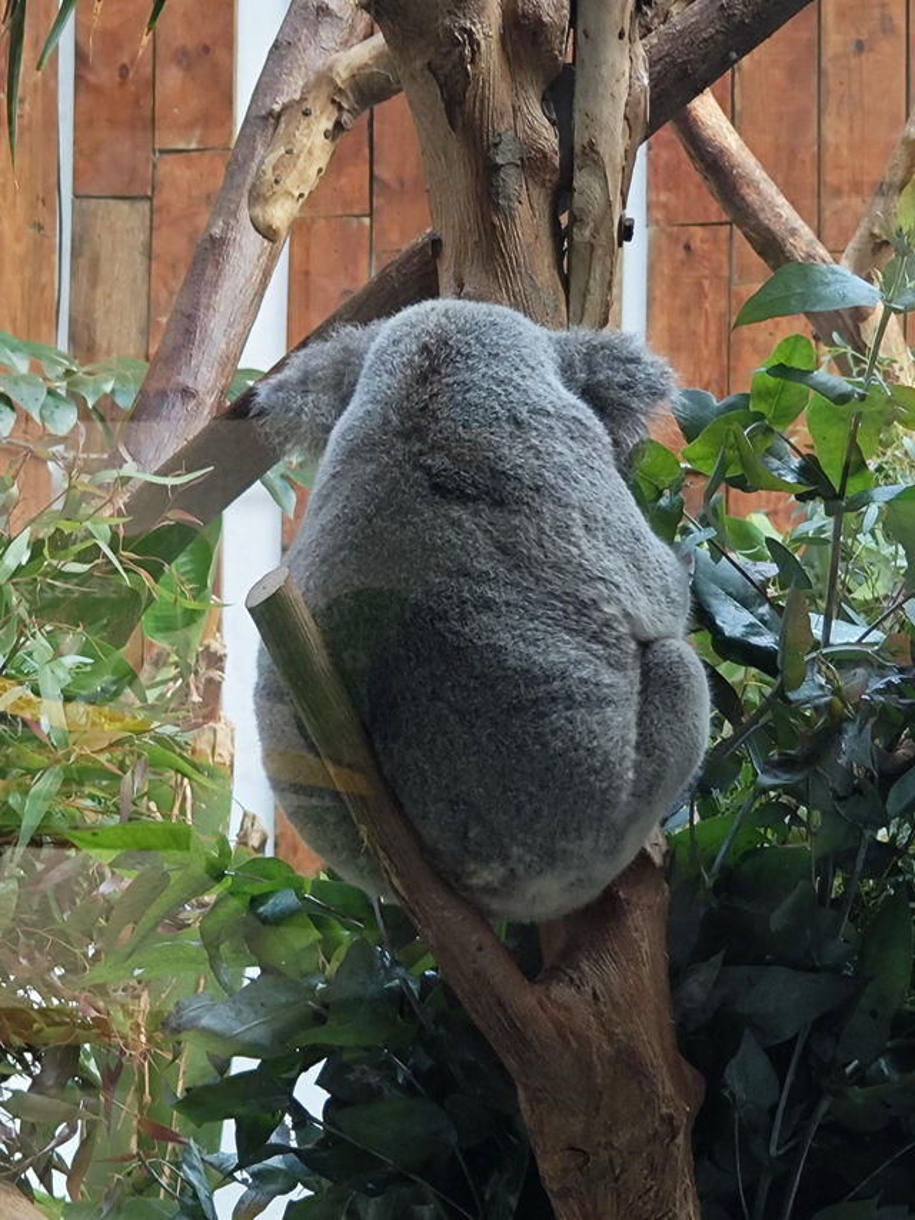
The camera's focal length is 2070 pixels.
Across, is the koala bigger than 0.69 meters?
no

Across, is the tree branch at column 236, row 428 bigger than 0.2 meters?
no

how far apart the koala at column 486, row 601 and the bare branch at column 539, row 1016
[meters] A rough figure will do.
Somewhere around 0.3 meters.

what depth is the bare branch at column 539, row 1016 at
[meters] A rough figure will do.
Around 1.7 meters.

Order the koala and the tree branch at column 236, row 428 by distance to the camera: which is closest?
The koala, I think.

